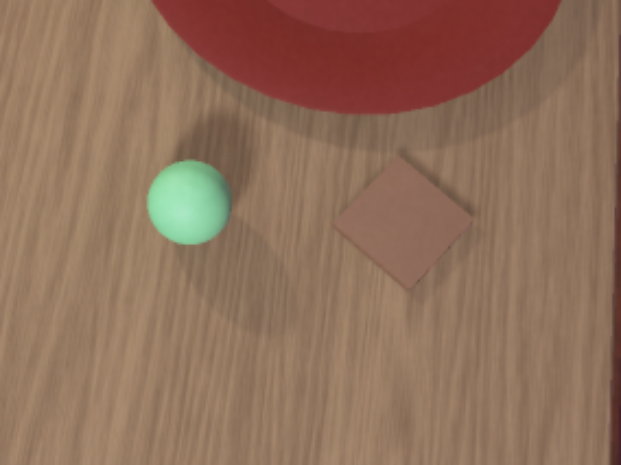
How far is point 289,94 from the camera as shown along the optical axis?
0.712 meters

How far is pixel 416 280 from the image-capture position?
0.691 metres

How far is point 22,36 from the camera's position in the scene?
0.727m

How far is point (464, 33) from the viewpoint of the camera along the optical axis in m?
0.737

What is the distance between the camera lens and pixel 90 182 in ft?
2.303

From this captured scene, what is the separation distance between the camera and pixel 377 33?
0.739 meters

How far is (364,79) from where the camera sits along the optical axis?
0.721m
